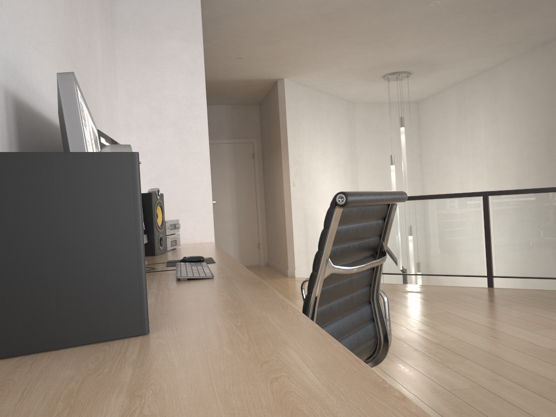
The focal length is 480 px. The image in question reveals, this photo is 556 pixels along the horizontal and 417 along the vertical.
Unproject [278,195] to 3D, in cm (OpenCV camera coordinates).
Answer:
(0, -18, 697)

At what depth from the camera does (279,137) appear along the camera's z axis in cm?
667

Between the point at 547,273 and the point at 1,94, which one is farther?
the point at 547,273

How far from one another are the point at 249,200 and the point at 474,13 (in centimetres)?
449

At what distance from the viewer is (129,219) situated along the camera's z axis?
2.78ft

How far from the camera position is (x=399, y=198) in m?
1.49

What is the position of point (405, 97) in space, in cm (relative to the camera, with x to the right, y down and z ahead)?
(216, -189, 818)

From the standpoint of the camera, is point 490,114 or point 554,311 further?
point 490,114

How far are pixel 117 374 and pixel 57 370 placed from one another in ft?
0.34

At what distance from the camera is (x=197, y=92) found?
10.9 ft

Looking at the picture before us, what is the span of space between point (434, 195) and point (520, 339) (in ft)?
7.66

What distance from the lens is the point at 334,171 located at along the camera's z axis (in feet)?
25.1

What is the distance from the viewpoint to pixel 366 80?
6.89 meters

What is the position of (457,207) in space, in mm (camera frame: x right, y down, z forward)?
(1929, -9, 5175)

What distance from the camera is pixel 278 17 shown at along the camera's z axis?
14.5 feet

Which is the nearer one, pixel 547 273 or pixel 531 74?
pixel 547 273

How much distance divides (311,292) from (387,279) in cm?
577

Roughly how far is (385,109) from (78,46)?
7163mm

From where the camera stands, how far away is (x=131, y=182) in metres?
0.85

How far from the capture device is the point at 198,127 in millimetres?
3325

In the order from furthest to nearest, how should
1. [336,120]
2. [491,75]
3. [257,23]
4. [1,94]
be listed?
[336,120] → [491,75] → [257,23] → [1,94]

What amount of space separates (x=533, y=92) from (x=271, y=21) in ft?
11.4

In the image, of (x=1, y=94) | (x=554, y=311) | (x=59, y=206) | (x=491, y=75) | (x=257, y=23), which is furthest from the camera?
(x=491, y=75)
